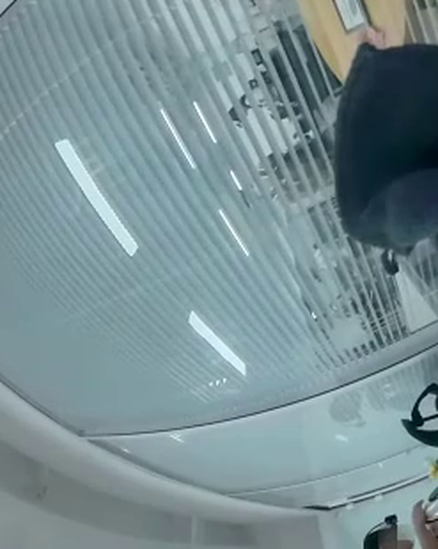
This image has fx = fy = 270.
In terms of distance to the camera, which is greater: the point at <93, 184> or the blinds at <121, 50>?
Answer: The point at <93, 184>.
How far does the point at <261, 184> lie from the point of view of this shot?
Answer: Around 0.395 m.
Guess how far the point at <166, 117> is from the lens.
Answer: Around 0.348 m.
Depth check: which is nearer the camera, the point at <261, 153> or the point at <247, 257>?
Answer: The point at <261, 153>.
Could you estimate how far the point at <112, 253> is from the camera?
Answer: Around 0.512 m.
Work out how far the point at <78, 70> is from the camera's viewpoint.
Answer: Around 0.317 m.
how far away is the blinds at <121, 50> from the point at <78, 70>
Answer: Around 0.074 m.
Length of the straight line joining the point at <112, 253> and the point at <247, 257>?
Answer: Around 0.248 m.
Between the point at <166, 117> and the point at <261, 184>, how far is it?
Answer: Around 0.173 m.
